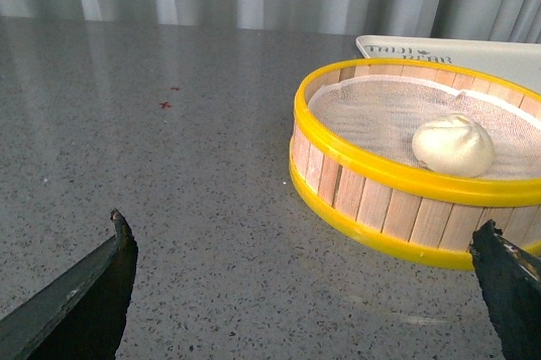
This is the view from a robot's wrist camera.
Input: If the cream-white bun were pushed to the left in the image, would it end up nearer the photo's centre?
Output: yes
Input: If a pan meant to centre the cream-white bun went the right way but far too far, which edge of the view would the cream-white bun drift toward, left or right?
Output: left
Input: Drag the round wooden steamer basket at [412, 213] horizontally toward the nearest side edge of the frame. Which of its sides is at the front, left or right?
Output: right
Input: If this photo were printed as a transparency, would the round wooden steamer basket at [412, 213] appear on the left or right when viewed face-down?
Output: left
